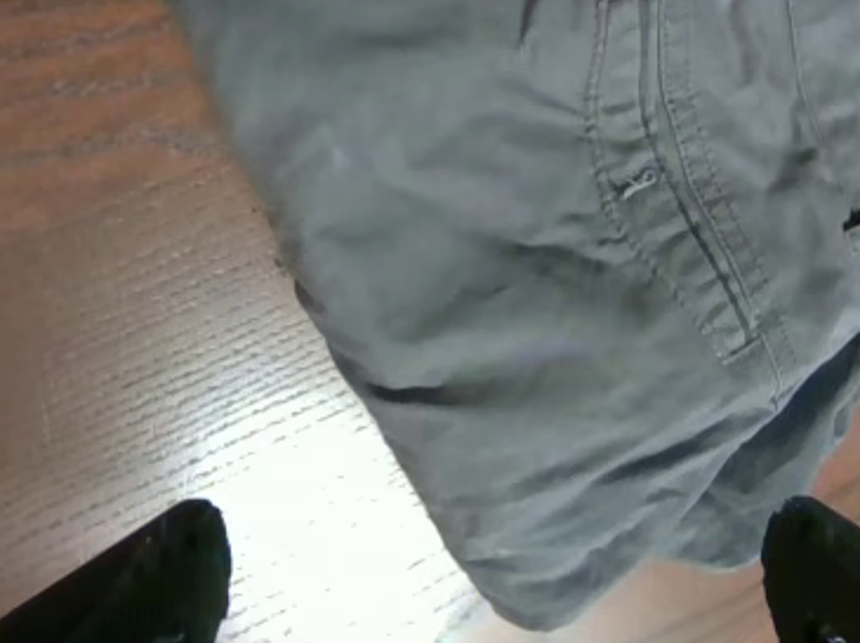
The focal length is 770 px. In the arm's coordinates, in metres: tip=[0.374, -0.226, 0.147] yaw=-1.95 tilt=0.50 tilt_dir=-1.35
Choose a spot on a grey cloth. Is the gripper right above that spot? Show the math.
Grey cloth: at (559, 45)
Spot straight below the gripper: (289, 291)
Error right in the image ≈ 0.090 m
Error up in the image ≈ 0.078 m
Image right, in the arm's axes = (cos(yaw), sin(yaw)) = (cos(-1.95), sin(-1.95)) = (-0.370, -0.929)
Image up, in the arm's axes = (-sin(yaw), cos(yaw)) = (0.929, -0.370)
Move = error right * image right + error up * image up = 0.090 * (-0.370, -0.929) + 0.078 * (0.929, -0.370) = (0.039, -0.112) m
New position = tip + move = (0.374, -0.226) + (0.039, -0.112) = (0.413, -0.338) m
Distance to move = sqrt(0.039^2 + (-0.112)^2) = 0.119 m
Lined up (within 0.02 m)? 0.119 >= 0.02, so no
